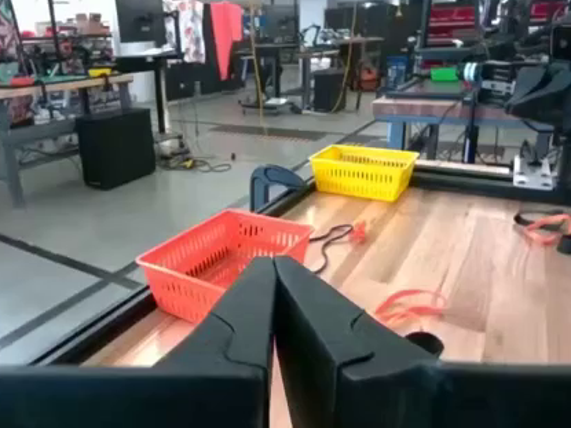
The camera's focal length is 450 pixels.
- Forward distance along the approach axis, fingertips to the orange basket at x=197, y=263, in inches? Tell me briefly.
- The orange basket at x=197, y=263: 12.8 in.
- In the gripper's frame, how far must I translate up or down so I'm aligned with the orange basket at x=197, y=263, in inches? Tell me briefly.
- It's 6.7 in down.
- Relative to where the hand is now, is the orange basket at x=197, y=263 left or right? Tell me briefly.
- left
